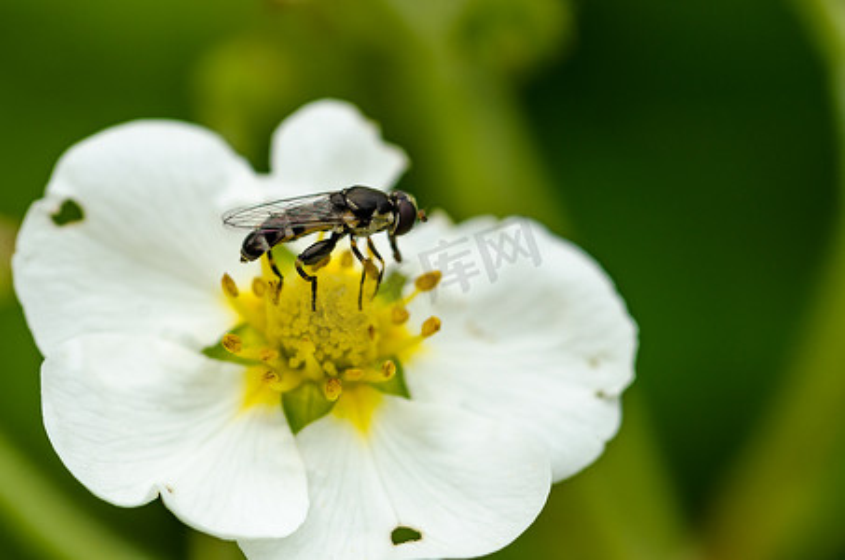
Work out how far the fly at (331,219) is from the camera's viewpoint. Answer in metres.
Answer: 0.079
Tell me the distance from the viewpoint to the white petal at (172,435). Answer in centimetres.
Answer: 7.7
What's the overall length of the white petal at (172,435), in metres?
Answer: 0.012
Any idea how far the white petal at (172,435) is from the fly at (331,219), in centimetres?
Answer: 1.1
